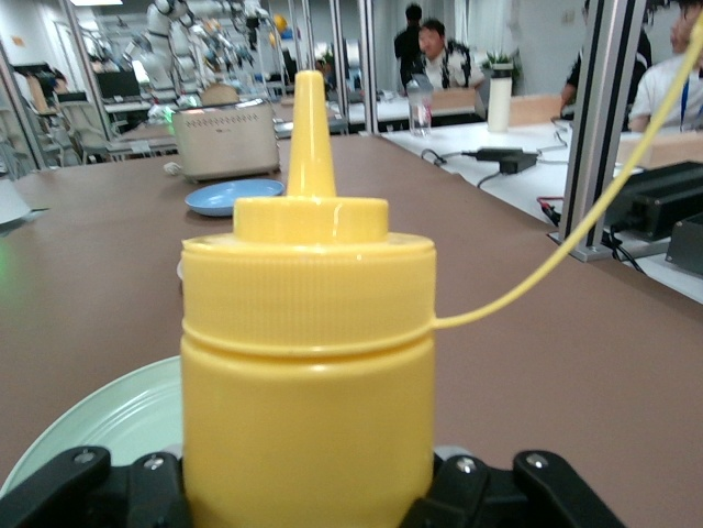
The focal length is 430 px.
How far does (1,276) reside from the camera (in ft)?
2.073

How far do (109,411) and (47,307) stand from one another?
0.289 metres

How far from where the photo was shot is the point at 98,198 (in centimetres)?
103.1

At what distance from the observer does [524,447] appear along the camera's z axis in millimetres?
289

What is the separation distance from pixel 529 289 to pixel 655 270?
0.551 ft

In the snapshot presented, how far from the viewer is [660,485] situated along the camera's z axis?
258 millimetres

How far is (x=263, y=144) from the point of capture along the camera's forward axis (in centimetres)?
107.0

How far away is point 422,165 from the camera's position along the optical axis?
1.075 meters

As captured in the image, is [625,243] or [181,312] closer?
[181,312]

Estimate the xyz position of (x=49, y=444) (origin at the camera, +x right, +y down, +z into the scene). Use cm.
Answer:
(-21.3, 12.5, 29.4)

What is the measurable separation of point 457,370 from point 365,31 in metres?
1.442

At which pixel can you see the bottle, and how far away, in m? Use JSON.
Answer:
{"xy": [308, 363], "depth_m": 0.085}

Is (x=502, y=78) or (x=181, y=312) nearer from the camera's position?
(x=181, y=312)

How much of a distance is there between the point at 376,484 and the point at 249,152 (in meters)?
1.066

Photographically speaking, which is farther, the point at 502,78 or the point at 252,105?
the point at 502,78

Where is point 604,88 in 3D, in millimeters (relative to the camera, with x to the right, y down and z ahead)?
(275, -195, 463)

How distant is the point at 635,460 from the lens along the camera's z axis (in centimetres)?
27.5

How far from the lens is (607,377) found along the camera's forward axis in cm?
34.5
